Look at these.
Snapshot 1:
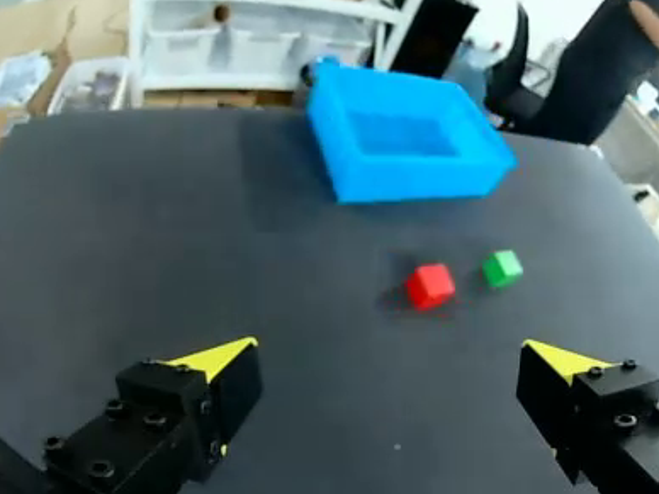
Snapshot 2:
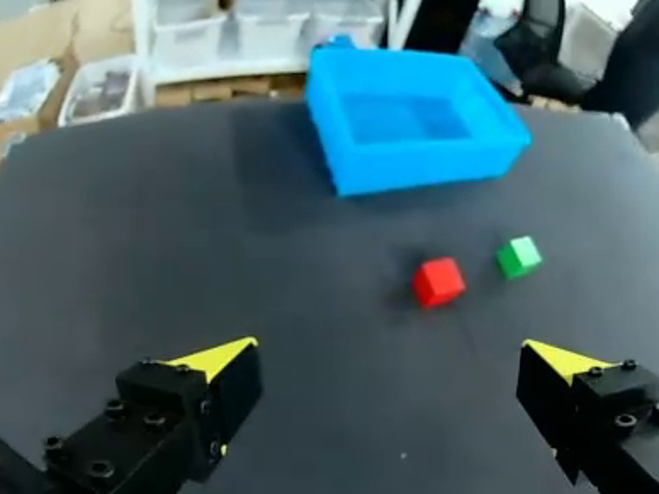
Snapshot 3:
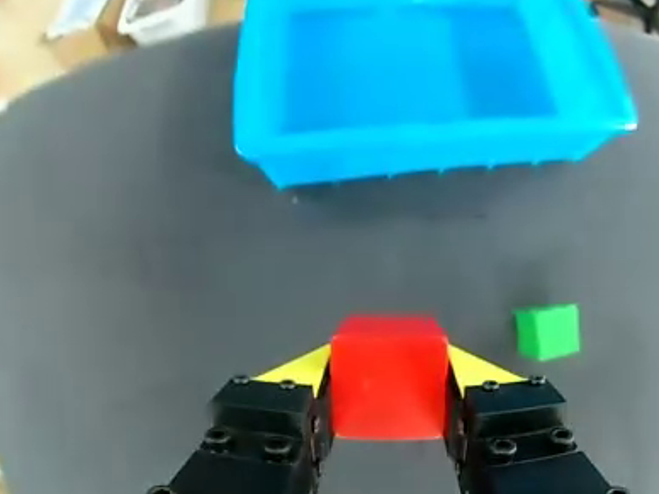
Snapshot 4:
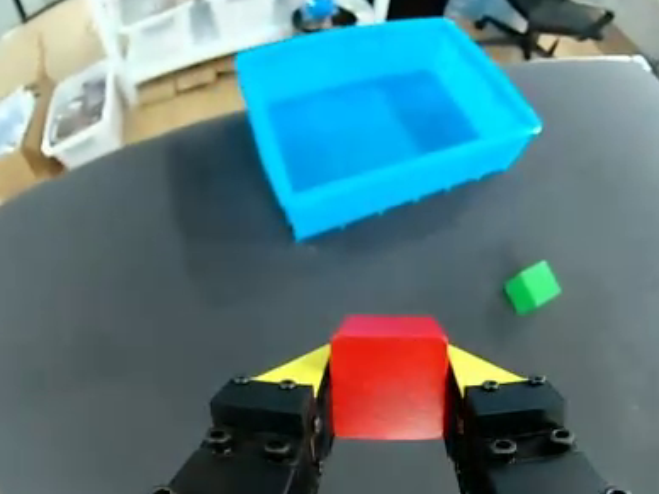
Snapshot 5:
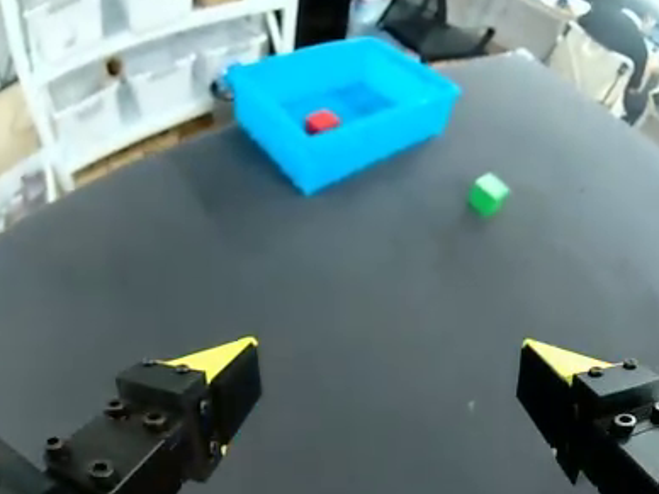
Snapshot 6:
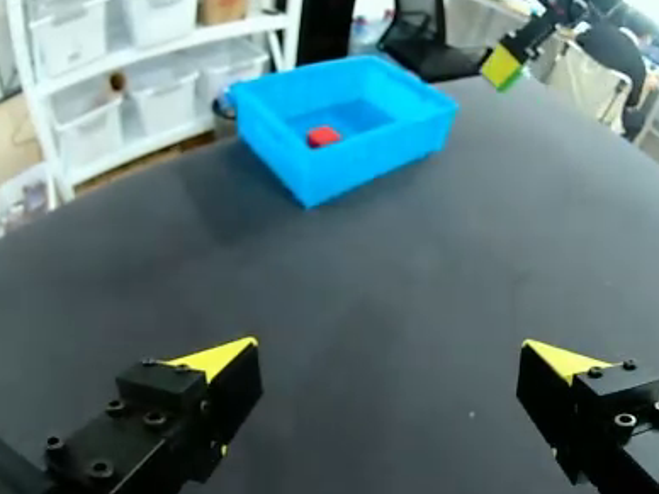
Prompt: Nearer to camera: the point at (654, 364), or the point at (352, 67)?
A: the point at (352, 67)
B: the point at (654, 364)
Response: B

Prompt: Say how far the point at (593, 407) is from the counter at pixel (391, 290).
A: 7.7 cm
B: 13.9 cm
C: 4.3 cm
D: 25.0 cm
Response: D

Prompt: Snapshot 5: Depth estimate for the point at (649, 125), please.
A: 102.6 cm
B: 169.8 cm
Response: B

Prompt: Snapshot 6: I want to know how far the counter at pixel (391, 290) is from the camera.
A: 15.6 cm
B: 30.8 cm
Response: B

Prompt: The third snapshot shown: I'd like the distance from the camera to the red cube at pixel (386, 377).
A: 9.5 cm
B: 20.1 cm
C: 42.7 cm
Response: A

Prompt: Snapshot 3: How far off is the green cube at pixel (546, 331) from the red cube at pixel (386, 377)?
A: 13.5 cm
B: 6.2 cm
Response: A

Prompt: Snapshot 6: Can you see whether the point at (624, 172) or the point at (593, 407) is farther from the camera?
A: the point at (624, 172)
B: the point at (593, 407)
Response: A

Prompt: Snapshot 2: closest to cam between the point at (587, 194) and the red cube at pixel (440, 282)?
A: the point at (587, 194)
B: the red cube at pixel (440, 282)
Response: B

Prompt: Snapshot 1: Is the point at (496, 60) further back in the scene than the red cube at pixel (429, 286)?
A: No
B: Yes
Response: B

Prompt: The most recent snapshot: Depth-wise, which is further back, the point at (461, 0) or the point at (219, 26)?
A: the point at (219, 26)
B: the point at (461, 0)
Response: B

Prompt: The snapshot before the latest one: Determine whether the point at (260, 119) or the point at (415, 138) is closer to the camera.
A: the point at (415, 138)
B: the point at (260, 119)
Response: B

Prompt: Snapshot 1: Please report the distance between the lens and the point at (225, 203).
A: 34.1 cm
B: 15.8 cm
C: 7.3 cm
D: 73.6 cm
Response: A

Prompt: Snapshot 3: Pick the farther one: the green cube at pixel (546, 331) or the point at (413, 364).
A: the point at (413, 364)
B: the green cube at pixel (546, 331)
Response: B

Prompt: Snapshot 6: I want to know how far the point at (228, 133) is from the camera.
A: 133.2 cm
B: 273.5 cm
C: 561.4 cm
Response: A

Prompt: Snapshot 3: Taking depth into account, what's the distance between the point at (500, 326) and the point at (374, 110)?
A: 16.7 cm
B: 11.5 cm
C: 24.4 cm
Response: A

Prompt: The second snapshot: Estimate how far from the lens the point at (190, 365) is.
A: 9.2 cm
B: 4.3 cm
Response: A

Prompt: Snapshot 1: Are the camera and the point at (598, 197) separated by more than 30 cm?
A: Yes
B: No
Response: A

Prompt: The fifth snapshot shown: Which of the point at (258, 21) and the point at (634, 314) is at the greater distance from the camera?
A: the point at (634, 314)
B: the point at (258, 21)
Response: B

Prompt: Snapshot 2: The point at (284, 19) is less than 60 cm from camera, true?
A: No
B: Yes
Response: A

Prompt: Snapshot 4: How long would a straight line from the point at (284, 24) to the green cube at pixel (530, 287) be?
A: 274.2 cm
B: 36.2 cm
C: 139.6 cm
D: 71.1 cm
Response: C

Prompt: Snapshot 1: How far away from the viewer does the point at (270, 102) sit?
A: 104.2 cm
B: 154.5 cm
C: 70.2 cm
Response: B

